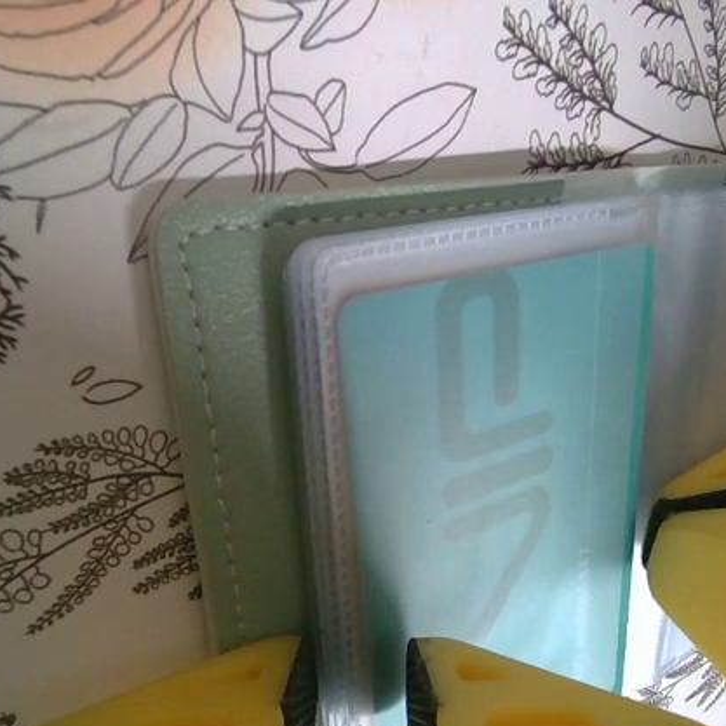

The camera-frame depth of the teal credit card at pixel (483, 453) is 3.8 in.
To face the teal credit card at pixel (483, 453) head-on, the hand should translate 0.7 in right and 1.0 in up.
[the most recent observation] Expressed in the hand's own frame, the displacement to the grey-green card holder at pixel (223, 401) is 0.6 in left, 1.5 in up and 0.1 in forward.
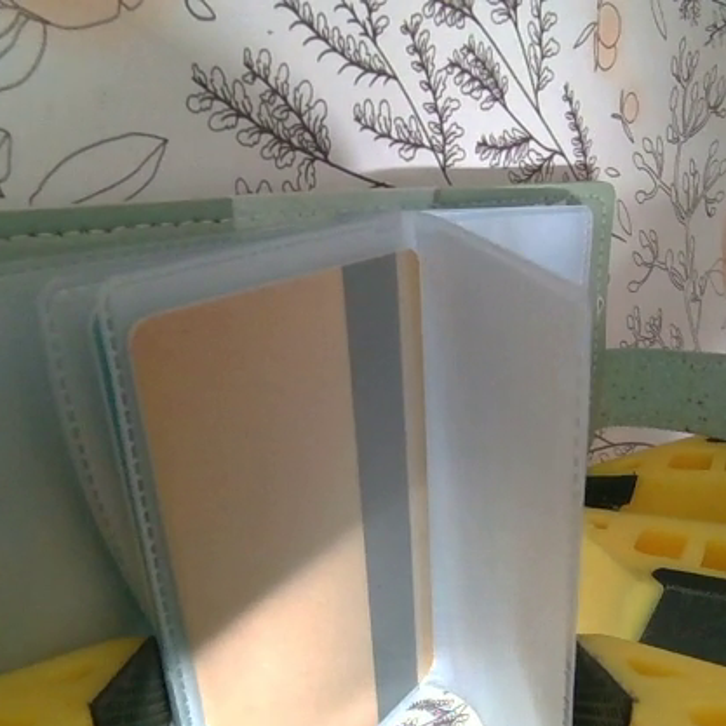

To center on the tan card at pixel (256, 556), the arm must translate left.
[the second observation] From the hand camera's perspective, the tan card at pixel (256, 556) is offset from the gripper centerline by 0.4 in up.
